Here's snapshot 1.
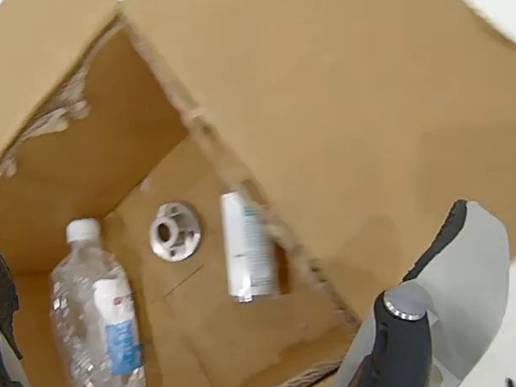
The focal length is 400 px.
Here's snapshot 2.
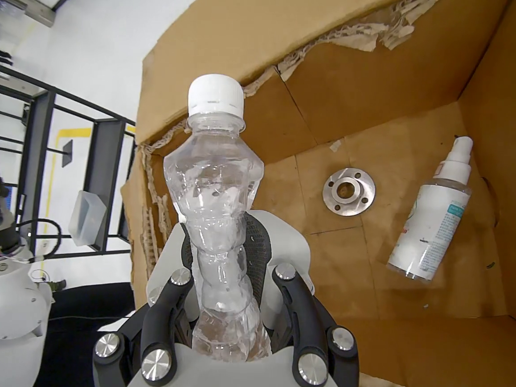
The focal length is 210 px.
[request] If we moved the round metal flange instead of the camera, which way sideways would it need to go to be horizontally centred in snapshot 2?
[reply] left
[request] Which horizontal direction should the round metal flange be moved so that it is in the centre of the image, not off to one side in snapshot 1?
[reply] right
